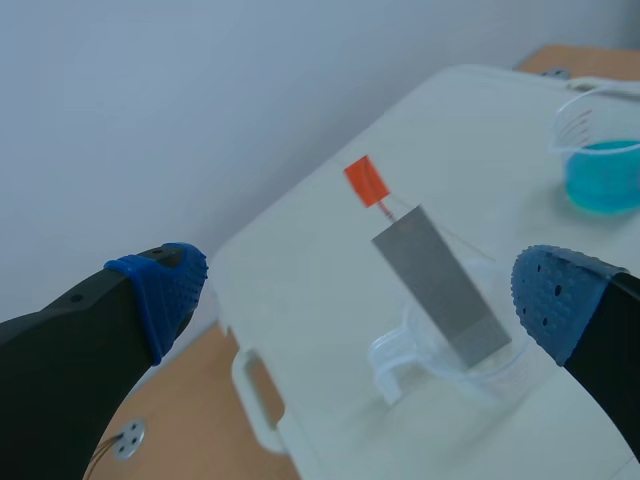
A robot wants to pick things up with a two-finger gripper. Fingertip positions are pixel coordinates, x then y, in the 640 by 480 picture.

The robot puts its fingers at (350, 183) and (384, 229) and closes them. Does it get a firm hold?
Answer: Yes

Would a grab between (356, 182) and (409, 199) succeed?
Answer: Yes

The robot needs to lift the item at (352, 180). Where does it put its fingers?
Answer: [[349, 213], [400, 183]]

